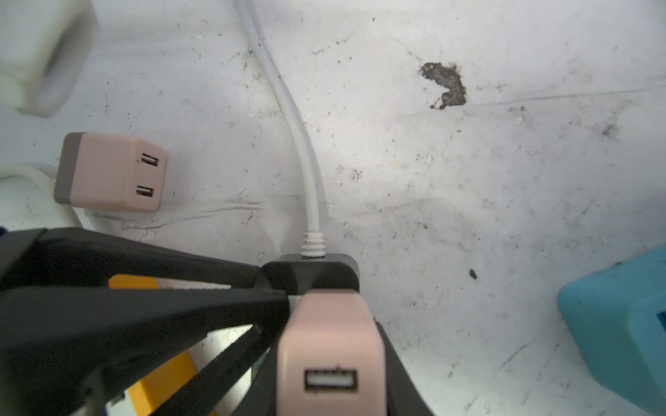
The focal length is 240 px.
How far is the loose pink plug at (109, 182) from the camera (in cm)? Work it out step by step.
Physical size: about 4.0 cm
Endpoints: (107, 209), (114, 134)
Apparent size = sqrt((114 - 107)^2 + (209 - 134)^2) = 75 px
Depth = focal length * physical size / apparent size = 240 * 4.0 / 75 = 12.8 cm
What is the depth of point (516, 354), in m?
0.120
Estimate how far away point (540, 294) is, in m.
0.122
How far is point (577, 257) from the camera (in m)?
0.122
